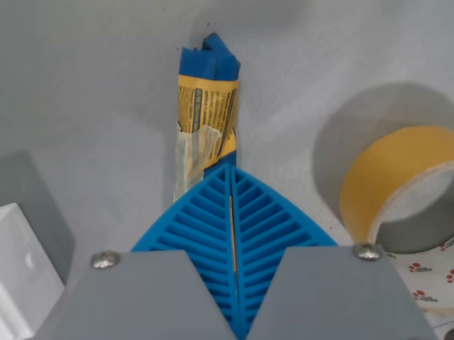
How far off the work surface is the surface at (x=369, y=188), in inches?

It's 1.2 in up.

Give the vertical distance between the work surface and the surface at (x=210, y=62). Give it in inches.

Its height is 1.4 in.

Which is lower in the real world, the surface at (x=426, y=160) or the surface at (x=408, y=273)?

The surface at (x=408, y=273) is lower.

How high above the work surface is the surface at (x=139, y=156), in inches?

It's 0.0 in up.

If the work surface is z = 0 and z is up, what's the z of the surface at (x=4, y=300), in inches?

It's 1.9 in up.

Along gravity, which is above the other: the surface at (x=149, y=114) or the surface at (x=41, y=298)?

It's the surface at (x=41, y=298).

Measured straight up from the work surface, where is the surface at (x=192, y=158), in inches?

Its height is 1.4 in.

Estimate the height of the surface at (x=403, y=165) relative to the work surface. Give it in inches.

It's 1.5 in up.

